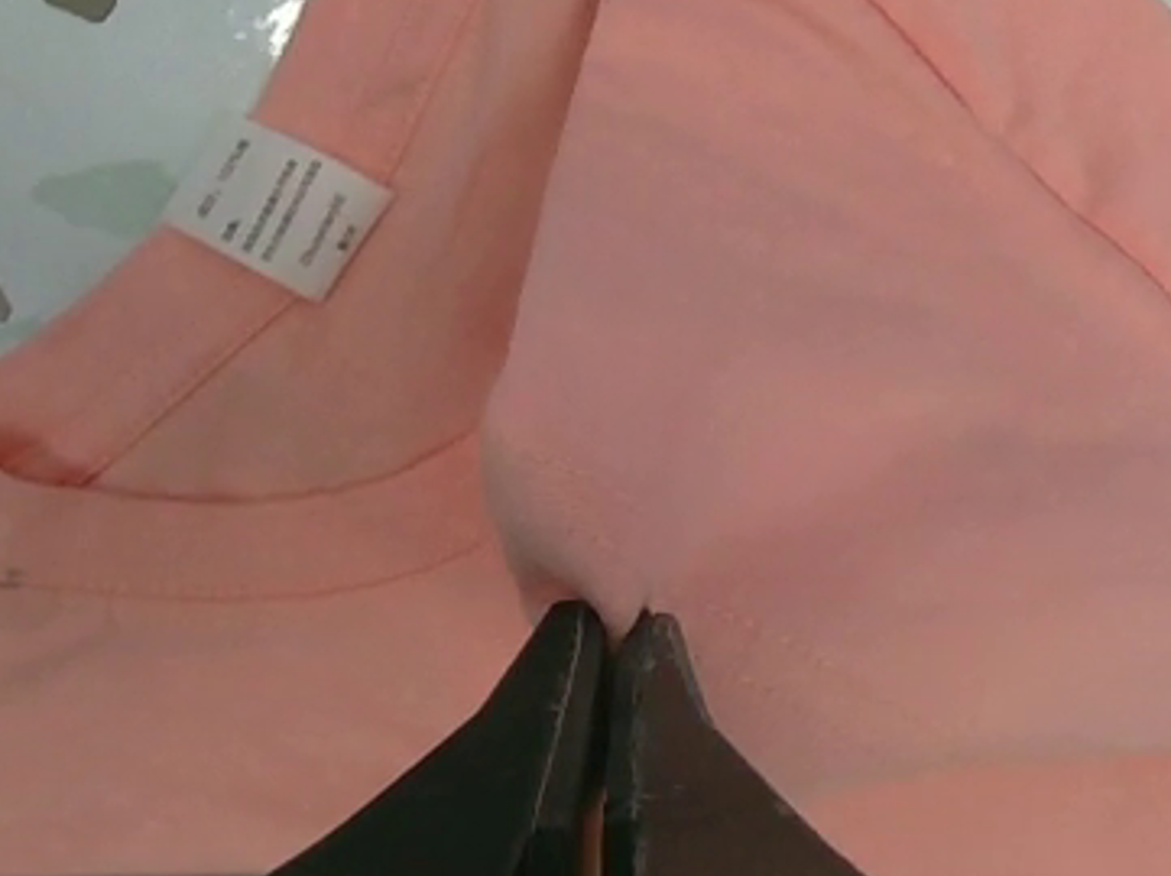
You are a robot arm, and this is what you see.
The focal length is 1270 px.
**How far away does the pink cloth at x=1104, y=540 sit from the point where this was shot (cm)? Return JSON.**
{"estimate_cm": 24.9}

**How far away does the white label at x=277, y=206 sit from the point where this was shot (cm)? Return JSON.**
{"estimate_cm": 23.7}

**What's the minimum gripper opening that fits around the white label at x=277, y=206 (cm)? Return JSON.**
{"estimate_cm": 3.3}

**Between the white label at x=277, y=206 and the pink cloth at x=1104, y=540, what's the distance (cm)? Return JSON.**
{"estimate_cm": 17.2}

